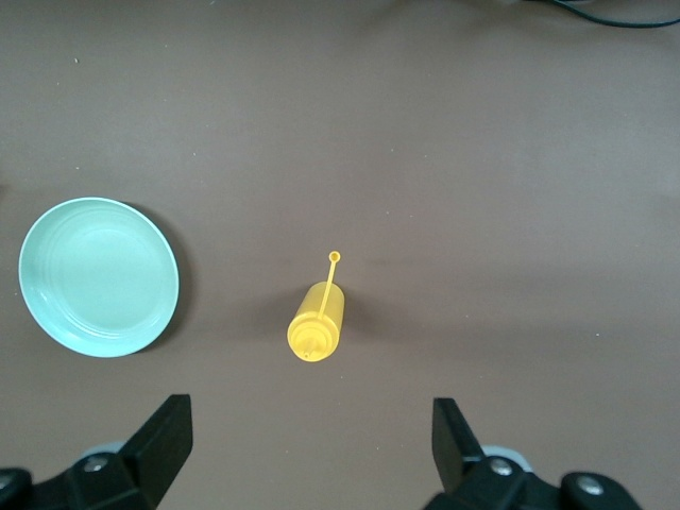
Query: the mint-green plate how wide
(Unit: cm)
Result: roughly 19 cm
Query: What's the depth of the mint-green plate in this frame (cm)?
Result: roughly 51 cm
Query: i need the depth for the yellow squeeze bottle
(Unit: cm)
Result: roughly 37 cm
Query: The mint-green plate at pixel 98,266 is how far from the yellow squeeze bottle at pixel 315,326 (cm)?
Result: roughly 32 cm
